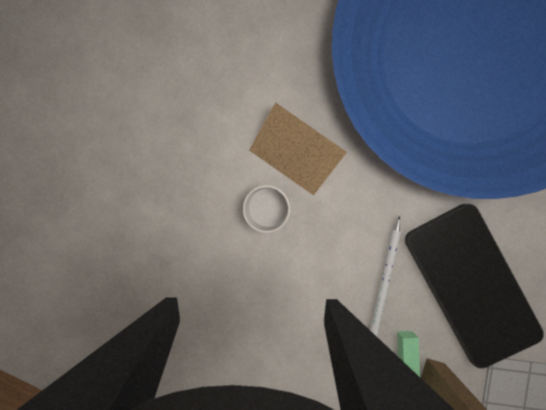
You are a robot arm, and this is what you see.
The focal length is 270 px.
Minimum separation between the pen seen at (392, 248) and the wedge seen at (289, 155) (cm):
8 centimetres
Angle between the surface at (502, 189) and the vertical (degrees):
62°
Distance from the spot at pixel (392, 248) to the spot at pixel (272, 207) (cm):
13 centimetres
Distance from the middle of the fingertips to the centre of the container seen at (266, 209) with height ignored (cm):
5 centimetres
